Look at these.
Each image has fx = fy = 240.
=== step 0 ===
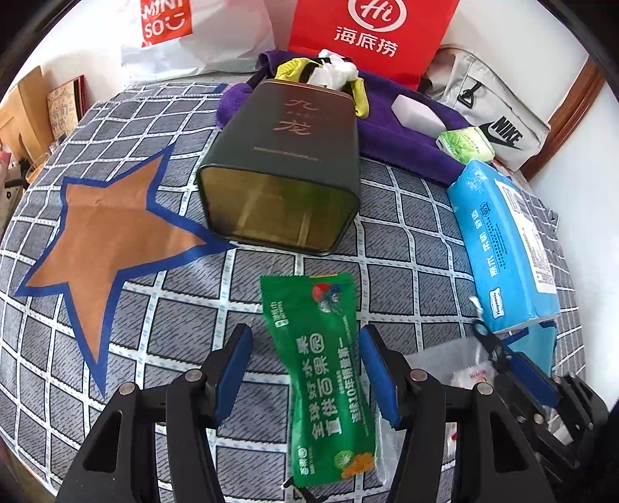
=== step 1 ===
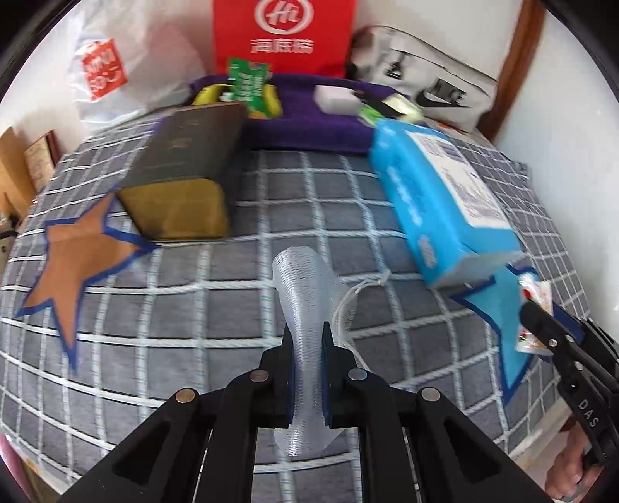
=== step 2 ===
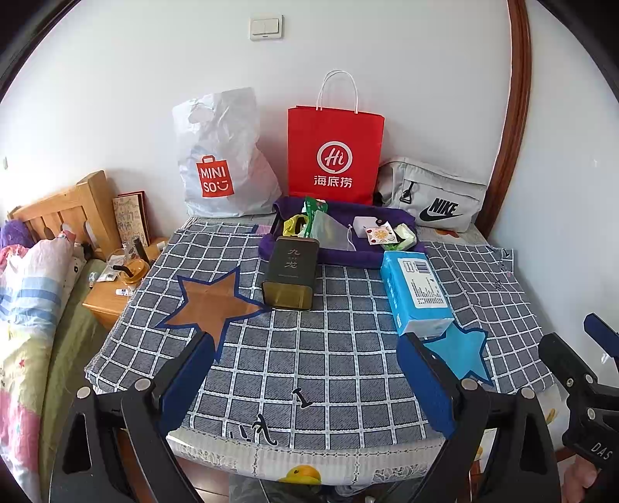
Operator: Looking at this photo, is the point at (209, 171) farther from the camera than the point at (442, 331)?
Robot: Yes
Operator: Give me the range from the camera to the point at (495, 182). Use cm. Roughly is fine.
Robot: 61
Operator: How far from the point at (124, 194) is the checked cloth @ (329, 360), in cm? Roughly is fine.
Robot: 92
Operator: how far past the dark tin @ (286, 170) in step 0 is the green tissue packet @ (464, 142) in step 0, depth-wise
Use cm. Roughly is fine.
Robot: 13
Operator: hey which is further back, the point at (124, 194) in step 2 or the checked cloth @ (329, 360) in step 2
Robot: point at (124, 194) in step 2
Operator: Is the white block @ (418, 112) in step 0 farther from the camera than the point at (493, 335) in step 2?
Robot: No
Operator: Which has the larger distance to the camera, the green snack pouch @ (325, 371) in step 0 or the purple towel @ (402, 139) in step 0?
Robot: purple towel
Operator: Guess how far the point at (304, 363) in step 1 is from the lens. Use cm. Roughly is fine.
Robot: 11
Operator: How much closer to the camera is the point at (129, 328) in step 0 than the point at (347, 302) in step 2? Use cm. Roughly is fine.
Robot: 30
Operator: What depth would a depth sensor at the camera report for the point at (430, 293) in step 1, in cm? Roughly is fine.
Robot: 17
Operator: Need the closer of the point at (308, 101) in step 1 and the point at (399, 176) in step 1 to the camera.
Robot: point at (399, 176) in step 1
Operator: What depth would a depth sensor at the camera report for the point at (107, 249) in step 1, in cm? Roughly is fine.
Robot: 15
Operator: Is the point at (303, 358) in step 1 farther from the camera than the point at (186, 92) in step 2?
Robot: No
